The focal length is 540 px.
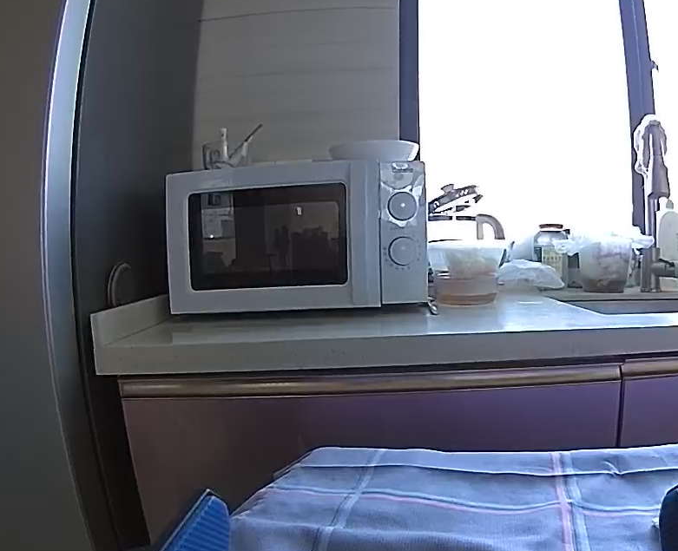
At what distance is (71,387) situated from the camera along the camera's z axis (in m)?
0.64

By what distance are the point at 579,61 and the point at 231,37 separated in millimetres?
920

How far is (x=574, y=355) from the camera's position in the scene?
666mm

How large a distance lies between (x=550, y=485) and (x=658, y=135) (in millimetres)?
890

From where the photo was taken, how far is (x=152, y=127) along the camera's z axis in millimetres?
959

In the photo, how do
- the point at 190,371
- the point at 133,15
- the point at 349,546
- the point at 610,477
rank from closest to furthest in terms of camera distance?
the point at 349,546 < the point at 610,477 < the point at 190,371 < the point at 133,15

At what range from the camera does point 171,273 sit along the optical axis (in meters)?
0.88

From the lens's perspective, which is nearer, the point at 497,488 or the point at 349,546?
the point at 349,546

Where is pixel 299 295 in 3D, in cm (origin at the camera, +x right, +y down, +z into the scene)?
(-6.3, 3.1, 86.8)

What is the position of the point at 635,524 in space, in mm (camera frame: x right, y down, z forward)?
(202, 172, 301)

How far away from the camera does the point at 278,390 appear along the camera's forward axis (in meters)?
0.68

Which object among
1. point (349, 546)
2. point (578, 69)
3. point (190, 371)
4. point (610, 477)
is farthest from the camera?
point (578, 69)

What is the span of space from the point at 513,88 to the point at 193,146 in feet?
2.69

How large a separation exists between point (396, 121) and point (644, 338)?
0.78 meters

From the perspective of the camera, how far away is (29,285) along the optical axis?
1.962ft

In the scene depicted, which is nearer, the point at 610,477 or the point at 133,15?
the point at 610,477

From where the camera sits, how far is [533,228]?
1247 mm

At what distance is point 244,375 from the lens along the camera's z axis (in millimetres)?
694

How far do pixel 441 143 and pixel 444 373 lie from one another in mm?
805

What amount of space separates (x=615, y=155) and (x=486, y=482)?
47.74 inches

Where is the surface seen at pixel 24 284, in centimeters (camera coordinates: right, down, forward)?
(-40.4, -0.2, 59.8)

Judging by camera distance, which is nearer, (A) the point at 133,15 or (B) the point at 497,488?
(B) the point at 497,488

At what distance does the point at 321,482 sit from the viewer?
16.45 inches
